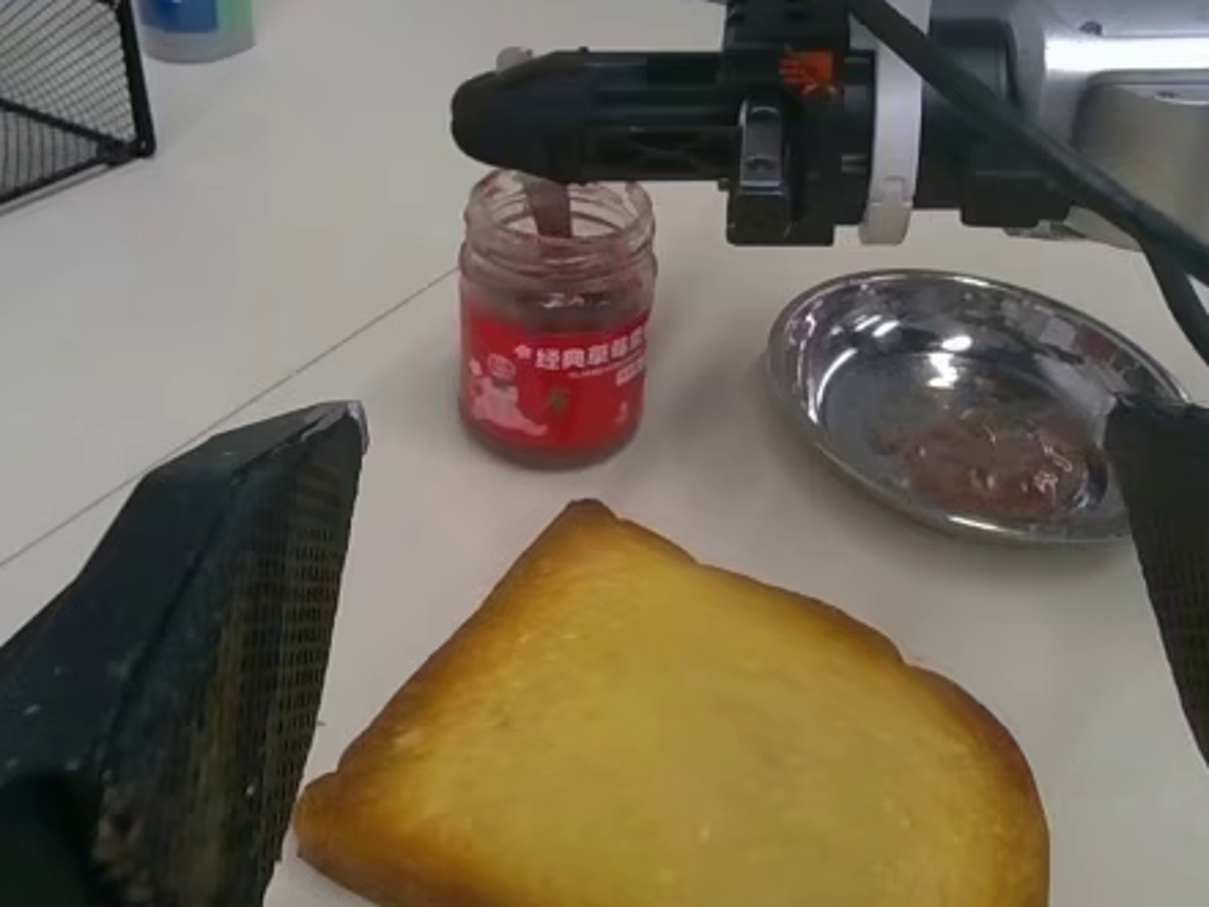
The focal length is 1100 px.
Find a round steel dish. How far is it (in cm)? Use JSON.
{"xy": [960, 393], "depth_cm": 37.9}
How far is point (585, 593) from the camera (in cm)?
27.0
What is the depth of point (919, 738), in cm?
23.9
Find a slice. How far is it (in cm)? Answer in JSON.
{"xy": [662, 776], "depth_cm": 22.8}
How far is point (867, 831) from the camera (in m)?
0.220
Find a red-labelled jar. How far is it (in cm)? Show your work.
Pixel: (552, 305)
Opposite edges: (463, 311), (645, 331)
Size in pixels = √((645 - 463)² + (331 - 311)²) = 183 px
True size ≈ 5.2 cm
Distance from the camera = focal length · true size / size in pixels = 1100 · 5.2 / 183 = 31.3 cm
